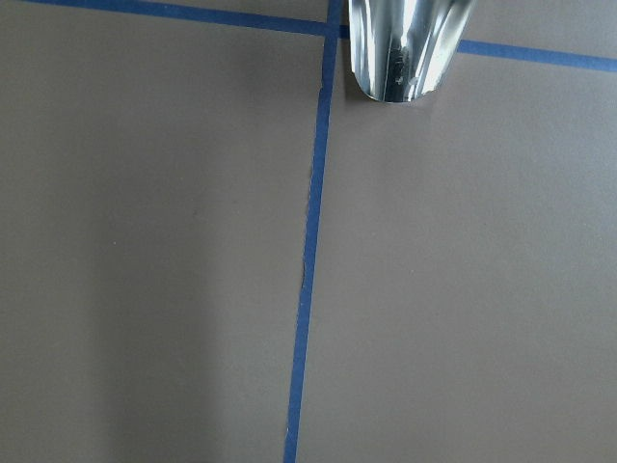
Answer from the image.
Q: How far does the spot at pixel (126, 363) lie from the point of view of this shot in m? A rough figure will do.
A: 0.35 m, roughly.
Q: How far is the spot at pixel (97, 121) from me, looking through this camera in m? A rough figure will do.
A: 0.34 m or so.
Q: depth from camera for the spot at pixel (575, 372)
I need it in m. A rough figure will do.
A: Depth: 0.38 m.
